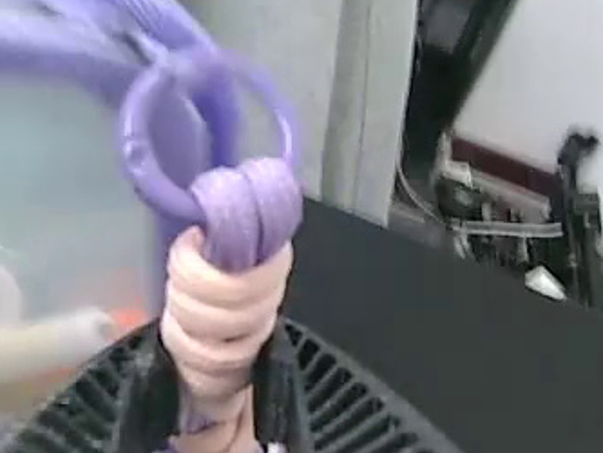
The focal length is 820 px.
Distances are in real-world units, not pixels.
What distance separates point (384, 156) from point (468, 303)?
11.03 inches

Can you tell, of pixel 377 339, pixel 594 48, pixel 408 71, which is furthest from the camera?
pixel 594 48

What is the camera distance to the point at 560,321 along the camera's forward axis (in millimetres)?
412

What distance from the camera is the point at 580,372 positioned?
39.2 centimetres

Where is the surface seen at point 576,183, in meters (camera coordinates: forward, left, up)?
(1.735, -0.572, 0.089)

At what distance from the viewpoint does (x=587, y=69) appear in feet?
5.489

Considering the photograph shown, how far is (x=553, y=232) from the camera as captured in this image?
5.297ft

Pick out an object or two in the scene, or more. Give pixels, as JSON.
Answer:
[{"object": "zipper cord", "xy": [227, 265]}]

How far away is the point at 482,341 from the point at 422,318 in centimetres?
2.9

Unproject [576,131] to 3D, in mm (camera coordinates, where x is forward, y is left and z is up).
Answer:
(1755, -580, 201)

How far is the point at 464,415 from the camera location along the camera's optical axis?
35.4 centimetres

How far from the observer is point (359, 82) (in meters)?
0.604

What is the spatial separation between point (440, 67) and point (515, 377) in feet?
5.034

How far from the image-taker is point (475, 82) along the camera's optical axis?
1.797 meters

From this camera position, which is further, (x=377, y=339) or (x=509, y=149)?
(x=509, y=149)

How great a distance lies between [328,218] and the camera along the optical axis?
41.7 centimetres

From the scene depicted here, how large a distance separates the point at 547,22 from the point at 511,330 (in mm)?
1406
